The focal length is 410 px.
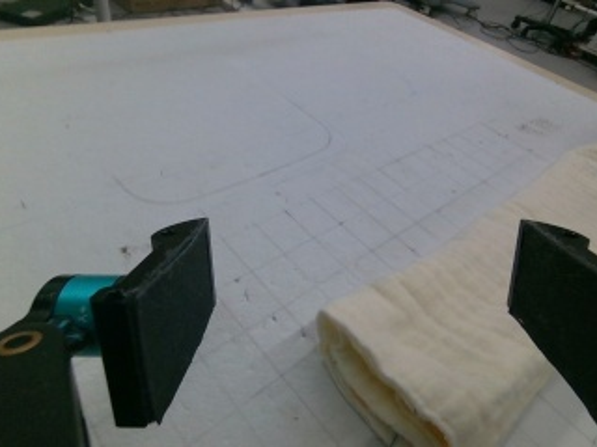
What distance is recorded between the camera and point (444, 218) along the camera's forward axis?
0.239 meters

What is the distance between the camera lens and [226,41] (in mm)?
383

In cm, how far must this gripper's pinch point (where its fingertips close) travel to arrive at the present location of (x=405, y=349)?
5.5

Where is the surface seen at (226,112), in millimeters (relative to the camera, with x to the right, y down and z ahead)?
(-50, -79, 290)

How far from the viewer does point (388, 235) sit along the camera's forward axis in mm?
221

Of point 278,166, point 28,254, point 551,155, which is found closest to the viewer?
point 28,254

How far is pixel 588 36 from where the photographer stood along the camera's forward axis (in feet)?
9.208

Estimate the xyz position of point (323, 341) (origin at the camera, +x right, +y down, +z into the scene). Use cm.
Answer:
(1.0, 4.6, 15.6)

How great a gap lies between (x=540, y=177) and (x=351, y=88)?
0.556 feet

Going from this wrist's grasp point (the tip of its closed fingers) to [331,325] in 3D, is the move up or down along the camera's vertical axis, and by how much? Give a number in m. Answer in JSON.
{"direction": "down", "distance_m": 0.030}

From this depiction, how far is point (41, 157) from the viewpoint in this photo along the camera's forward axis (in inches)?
8.98

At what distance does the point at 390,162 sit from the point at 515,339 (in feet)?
0.487

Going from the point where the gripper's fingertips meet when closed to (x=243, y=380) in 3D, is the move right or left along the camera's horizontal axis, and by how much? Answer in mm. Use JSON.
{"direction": "left", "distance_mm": 37}

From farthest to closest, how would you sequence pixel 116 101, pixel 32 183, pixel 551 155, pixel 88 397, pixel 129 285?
1. pixel 551 155
2. pixel 116 101
3. pixel 32 183
4. pixel 88 397
5. pixel 129 285

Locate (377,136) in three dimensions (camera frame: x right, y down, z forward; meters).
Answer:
(0.059, -0.064, 0.298)

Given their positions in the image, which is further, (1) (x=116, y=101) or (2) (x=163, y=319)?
(1) (x=116, y=101)

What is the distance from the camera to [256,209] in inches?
8.70

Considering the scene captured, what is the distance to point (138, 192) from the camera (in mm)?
218

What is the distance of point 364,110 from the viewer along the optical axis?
12.76 inches

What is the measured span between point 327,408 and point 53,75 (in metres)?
0.289

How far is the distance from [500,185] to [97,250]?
251 mm

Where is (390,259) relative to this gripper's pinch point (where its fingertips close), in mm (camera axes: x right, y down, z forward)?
(32, 11, 95)

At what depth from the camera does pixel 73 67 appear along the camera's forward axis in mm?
304

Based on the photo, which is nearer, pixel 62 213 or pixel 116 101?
pixel 62 213

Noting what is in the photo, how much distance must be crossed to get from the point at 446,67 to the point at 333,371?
15.06 inches

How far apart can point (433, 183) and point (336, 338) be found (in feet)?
0.500

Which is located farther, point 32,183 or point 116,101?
point 116,101
